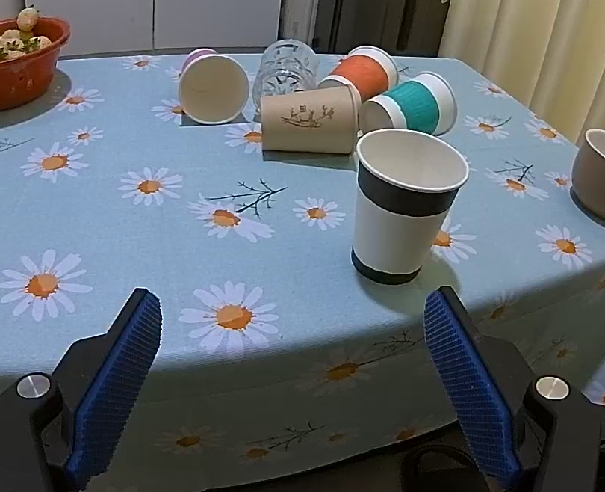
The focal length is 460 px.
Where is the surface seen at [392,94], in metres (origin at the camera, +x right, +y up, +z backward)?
(0.094, 0.154, -0.450)

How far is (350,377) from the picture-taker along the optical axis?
0.329 metres

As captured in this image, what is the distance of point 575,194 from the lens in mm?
459

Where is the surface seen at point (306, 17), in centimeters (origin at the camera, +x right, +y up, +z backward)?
(1.7, 84.4, -156.8)

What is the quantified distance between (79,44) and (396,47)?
1.199 meters

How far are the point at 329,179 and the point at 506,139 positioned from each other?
10.80 inches

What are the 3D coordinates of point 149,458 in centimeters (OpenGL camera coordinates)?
(-11.8, -17.1, -32.4)

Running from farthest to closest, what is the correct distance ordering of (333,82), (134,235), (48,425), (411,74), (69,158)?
1. (411,74)
2. (333,82)
3. (69,158)
4. (134,235)
5. (48,425)

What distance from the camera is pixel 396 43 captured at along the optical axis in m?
1.367

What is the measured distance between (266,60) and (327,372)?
339mm

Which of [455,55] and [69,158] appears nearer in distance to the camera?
[69,158]

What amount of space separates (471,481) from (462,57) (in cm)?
126.6

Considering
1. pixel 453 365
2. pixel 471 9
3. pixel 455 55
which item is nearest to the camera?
pixel 453 365

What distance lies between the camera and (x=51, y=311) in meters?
0.267

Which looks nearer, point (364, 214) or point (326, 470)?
point (364, 214)

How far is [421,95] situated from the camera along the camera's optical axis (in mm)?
455

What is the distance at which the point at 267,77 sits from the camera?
46.0 centimetres

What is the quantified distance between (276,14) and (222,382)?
1.743 m

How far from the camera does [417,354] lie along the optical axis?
0.341m

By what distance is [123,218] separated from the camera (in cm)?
34.4

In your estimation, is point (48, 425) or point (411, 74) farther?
point (411, 74)

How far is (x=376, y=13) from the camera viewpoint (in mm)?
1280

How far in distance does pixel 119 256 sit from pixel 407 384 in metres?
0.251
